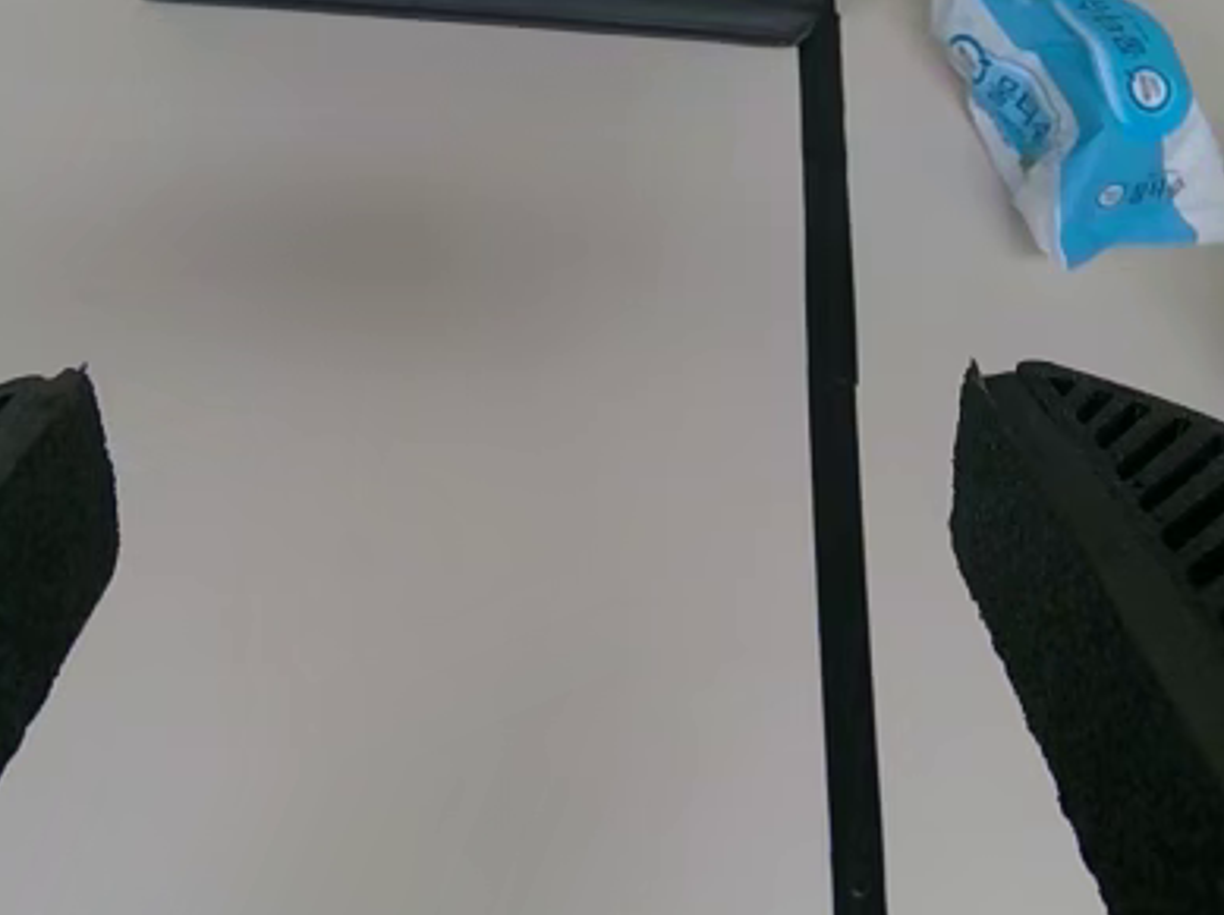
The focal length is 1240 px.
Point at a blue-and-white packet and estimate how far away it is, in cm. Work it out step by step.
Position in the image: (1083, 111)
Opposite edges: (985, 147), (1181, 63)
Span in the image = sqrt((1181 - 985)^2 + (147 - 63)^2) = 213 px
True span ≈ 8.3 cm
Distance = focal length * true span / span in the image = 1240 * 8.3 / 213 = 48.3 cm
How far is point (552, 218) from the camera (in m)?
0.492
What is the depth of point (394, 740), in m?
0.405
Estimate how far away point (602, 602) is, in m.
0.430
